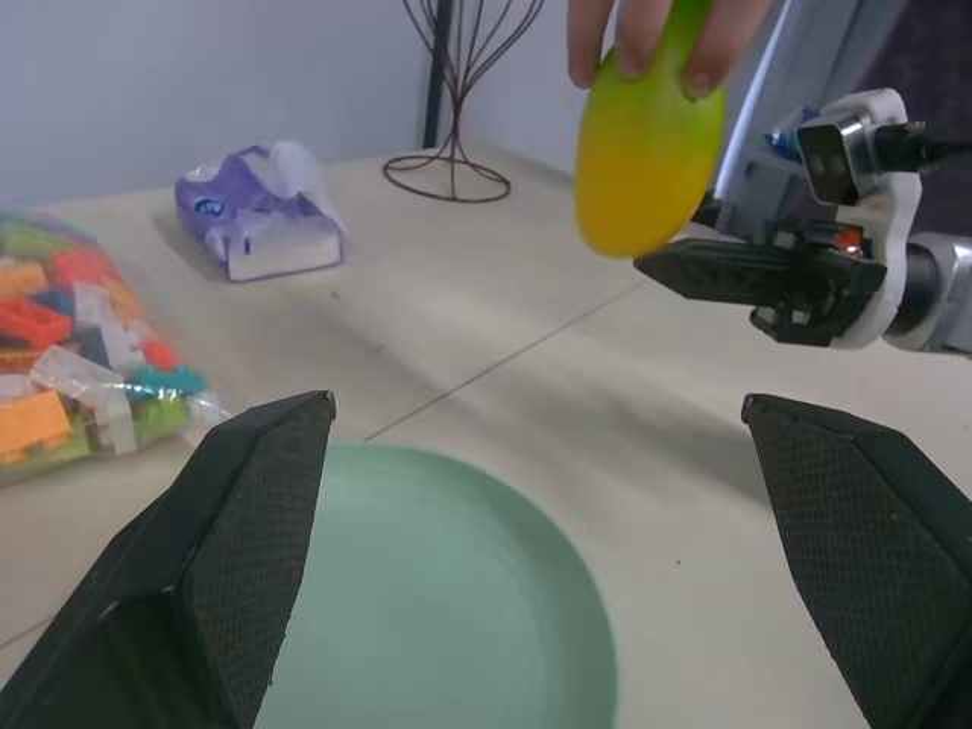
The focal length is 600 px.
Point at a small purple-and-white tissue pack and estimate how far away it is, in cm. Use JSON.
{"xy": [258, 208], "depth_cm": 43.9}
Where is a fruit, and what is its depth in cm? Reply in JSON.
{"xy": [649, 140], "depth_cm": 23.6}
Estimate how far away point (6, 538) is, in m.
0.24
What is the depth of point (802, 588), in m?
0.09
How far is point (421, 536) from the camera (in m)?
0.27
